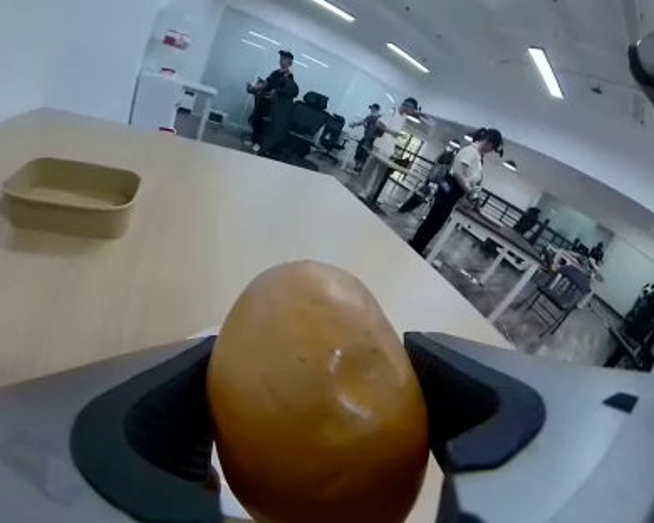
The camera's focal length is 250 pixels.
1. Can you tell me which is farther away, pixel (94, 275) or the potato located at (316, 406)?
Pixel (94, 275).
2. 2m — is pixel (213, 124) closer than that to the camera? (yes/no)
No.
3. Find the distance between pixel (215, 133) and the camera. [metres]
3.421m.
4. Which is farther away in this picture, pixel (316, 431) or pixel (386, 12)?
Pixel (386, 12).
